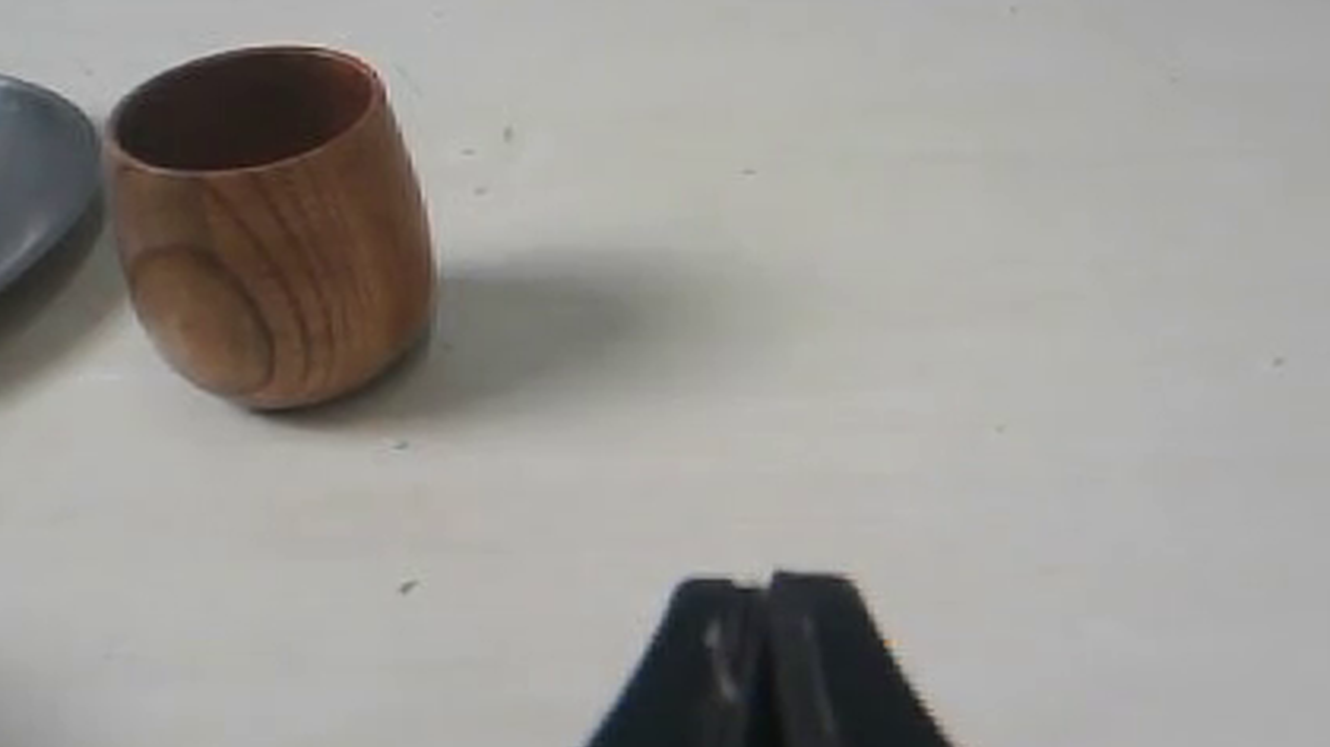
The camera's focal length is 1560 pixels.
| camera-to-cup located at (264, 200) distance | 35.9 cm |
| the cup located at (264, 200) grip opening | 7.2 cm |
